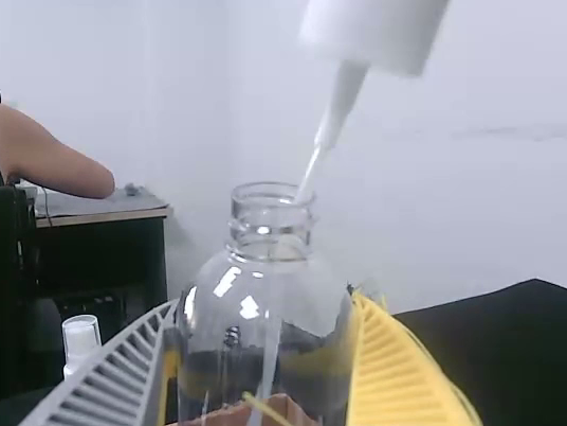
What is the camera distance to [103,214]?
5.286ft

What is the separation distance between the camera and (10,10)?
173.1 cm

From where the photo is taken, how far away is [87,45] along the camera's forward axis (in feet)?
5.876

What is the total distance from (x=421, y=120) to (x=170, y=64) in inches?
41.55

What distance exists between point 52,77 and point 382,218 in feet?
4.678

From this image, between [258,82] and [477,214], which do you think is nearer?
[477,214]

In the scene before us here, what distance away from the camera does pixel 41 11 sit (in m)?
1.751

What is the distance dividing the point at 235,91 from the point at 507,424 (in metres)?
1.175

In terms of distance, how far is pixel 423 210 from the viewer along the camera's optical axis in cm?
94.6

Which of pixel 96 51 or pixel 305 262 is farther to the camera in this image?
pixel 96 51

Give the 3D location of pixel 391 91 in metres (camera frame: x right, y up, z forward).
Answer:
(0.219, 0.246, 1.000)

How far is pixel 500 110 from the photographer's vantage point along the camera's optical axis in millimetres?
839

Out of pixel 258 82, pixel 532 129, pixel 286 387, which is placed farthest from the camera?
pixel 258 82

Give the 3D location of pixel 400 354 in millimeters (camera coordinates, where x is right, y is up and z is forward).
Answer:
(26, -32, 109)

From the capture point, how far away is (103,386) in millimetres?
93

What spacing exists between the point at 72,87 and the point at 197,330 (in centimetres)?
193.1

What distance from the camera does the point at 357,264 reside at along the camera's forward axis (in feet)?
3.599

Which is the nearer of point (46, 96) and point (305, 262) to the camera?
point (305, 262)

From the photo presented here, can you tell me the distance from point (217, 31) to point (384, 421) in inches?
59.66

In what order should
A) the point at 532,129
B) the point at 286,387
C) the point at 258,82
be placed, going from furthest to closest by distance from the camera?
the point at 258,82 > the point at 532,129 > the point at 286,387

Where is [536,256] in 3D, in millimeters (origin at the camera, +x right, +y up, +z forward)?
(399, -70, 790)

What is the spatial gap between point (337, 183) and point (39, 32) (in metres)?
1.360

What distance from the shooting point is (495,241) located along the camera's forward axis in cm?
84.1
